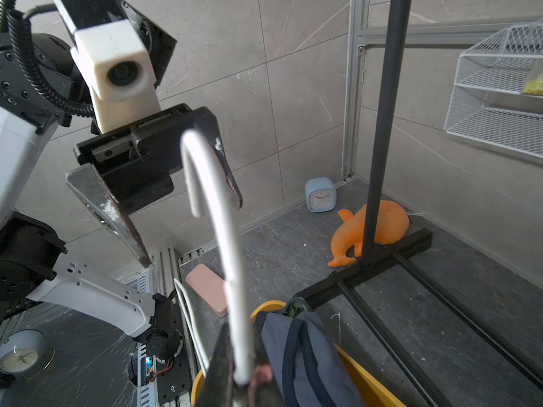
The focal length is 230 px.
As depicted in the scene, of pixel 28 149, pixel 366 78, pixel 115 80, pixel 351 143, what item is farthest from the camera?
pixel 351 143

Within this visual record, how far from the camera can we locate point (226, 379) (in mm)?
64

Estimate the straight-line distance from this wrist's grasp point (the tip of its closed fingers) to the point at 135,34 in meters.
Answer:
0.156

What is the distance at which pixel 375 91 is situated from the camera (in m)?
0.724

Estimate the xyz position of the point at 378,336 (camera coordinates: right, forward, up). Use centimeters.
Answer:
(20.7, 47.8, -24.5)

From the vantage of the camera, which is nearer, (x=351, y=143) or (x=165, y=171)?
(x=165, y=171)

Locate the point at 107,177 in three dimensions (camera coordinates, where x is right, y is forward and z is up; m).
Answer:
(-0.139, 0.177, 0.020)

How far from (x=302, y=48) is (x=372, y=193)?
0.438m

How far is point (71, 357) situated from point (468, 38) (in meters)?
1.093

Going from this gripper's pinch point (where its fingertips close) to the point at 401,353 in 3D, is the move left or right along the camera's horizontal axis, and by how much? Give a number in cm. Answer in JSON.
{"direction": "right", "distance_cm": 24.5}

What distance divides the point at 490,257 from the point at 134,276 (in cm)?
94.8

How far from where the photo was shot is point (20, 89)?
0.583 feet

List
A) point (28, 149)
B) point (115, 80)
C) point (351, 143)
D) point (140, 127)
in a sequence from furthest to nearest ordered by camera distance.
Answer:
point (351, 143)
point (28, 149)
point (140, 127)
point (115, 80)

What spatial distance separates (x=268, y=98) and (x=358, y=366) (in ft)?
2.027

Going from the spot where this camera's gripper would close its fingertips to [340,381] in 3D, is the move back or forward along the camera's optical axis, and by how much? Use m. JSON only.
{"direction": "back", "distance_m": 0.027}

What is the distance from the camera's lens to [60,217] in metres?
0.545

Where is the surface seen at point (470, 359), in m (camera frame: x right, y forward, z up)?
(0.350, 0.454, -0.259)

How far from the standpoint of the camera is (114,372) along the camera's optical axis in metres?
0.484

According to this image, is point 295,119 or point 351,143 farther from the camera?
point 351,143

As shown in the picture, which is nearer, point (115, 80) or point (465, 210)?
point (115, 80)

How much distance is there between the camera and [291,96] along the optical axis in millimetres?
694

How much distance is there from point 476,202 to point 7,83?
82.7 centimetres

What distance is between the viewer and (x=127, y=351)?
20.22 inches

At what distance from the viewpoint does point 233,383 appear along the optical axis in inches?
2.57

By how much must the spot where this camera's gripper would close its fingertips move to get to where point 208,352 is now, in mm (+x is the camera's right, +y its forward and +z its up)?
(-134, 407, -265)

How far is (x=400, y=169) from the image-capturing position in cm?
74.4

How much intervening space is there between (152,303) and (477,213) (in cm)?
75.7
